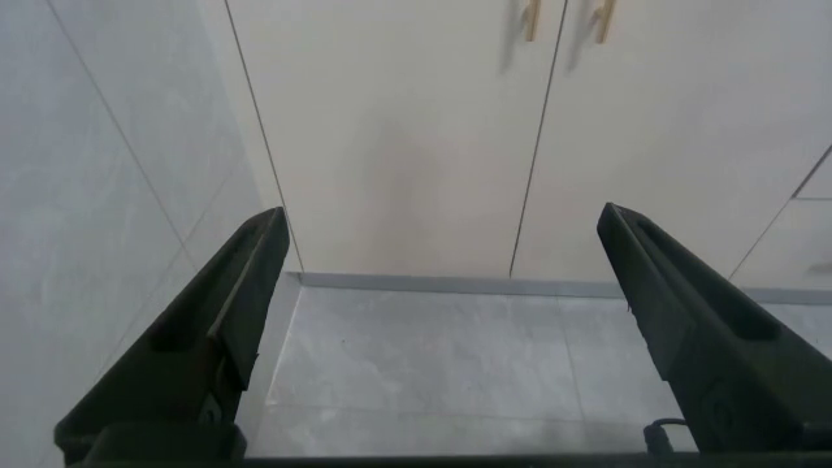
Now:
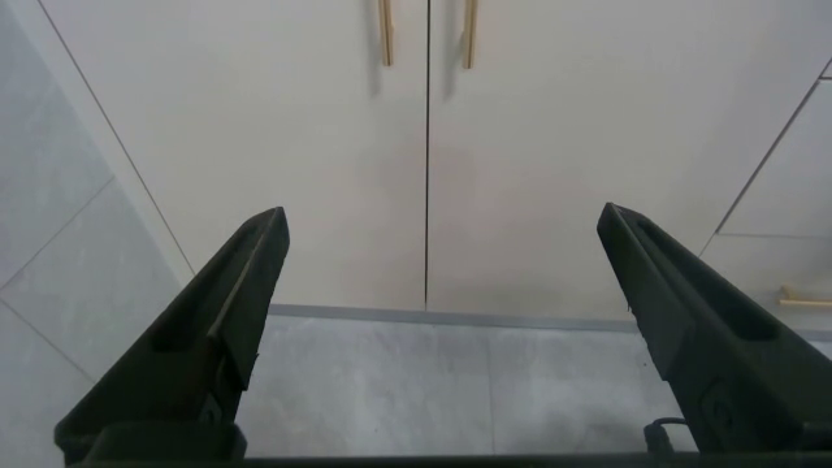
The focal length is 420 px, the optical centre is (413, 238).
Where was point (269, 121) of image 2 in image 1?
[405, 93]
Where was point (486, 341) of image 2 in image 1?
[559, 309]
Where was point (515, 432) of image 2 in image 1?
[596, 389]
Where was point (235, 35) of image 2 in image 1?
[394, 13]
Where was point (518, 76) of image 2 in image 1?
[635, 52]
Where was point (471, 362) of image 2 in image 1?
[547, 328]
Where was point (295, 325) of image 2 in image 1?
[376, 297]
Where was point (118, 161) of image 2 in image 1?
[253, 132]
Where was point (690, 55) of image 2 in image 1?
[789, 32]
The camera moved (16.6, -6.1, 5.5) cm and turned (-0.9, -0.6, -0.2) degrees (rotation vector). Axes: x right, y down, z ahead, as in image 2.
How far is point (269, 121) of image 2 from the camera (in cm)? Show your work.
Same point in image 1: (405, 93)
Lens distortion: small
Without the rotation = (405, 93) rotated by (0.9, 0.6, 0.2) degrees = (410, 86)
Parallax in x = 410 − 269 = 141 px
Pixels from centre = 410 − 413 = -3 px
Depth = (focal length × move right − pixels from centre × move ahead) ÷ parallax = (420 × 16.6 − (-3) × 5.5) ÷ 141 = (6972 − (-16.5)) ÷ 141 = 6988.5 ÷ 141 = 49.6 cm
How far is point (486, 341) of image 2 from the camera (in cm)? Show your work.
Same point in image 1: (559, 309)
Lens distortion: small
Without the rotation = (559, 309) rotated by (0.9, 0.6, 0.2) degrees = (563, 303)
Parallax in x = 563 − 486 = 77 px
Pixels from centre = 563 − 413 = 150 px
Depth = (focal length × move right − pixels from centre × move ahead) ÷ parallax = (420 × 16.6 − 150 × 5.5) ÷ 77 = (6972 − 825) ÷ 77 = 6147 ÷ 77 = 79.8 cm
